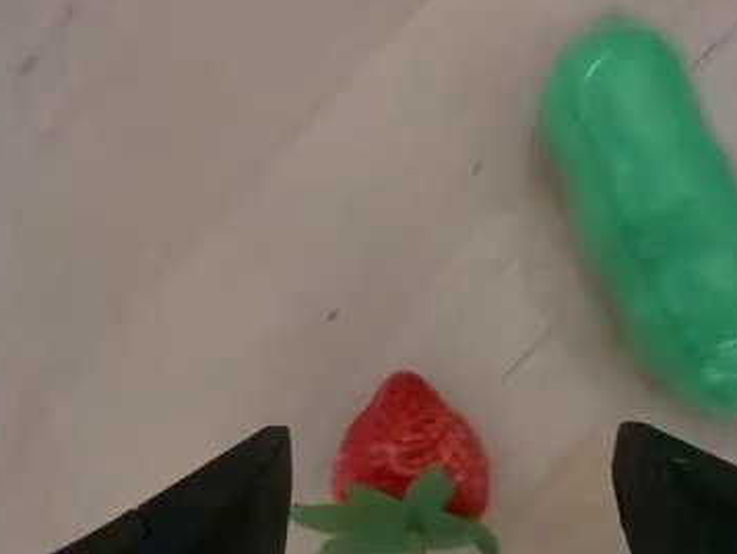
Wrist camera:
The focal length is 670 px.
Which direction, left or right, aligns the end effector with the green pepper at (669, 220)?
right
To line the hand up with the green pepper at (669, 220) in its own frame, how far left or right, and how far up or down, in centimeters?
4.4 centimeters to the right, 3.4 centimeters up
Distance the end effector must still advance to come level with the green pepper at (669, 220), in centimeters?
roughly 2.7 centimeters
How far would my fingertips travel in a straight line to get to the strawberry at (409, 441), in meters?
roughly 0.016 meters
